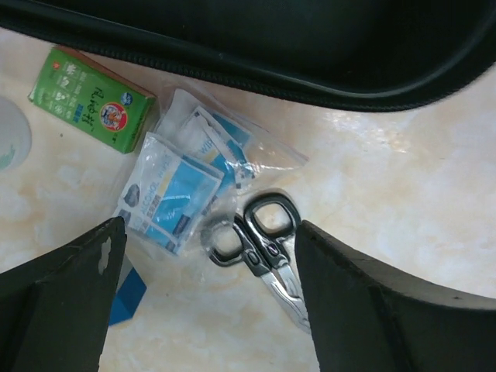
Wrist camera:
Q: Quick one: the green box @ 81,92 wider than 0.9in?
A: Yes
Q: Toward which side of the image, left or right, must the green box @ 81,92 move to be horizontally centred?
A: right
